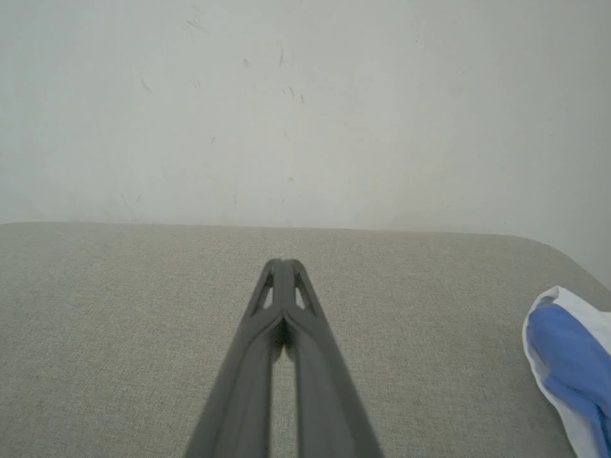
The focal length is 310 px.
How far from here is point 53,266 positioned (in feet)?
1.31

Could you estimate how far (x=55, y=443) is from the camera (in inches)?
8.47

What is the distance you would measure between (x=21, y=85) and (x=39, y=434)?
0.68m

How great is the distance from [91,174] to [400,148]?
653 mm

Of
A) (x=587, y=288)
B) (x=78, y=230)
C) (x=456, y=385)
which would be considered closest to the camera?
(x=456, y=385)

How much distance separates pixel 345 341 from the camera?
0.29 meters

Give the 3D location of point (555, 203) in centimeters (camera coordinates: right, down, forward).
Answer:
(46.8, -4.7, 60.6)

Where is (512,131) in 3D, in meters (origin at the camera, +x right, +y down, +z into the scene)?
(0.351, -0.166, 0.548)

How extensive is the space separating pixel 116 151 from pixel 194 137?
183 mm

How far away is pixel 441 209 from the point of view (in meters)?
0.63

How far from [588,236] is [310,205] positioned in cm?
54.9

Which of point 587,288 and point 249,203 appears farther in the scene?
point 249,203

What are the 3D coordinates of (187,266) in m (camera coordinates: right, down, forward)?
(-0.154, 0.050, 0.401)

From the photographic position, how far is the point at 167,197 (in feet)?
2.22

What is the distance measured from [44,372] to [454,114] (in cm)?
64.3

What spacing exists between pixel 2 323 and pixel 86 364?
5.19 inches

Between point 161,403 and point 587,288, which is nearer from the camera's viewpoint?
point 161,403

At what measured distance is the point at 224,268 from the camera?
39.6cm

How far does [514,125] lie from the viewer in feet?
1.78

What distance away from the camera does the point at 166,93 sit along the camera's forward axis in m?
0.56

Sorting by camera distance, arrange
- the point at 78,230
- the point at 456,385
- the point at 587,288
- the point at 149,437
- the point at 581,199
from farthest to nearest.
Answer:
the point at 581,199, the point at 78,230, the point at 587,288, the point at 456,385, the point at 149,437

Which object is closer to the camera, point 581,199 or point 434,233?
point 434,233

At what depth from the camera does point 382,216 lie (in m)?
0.65
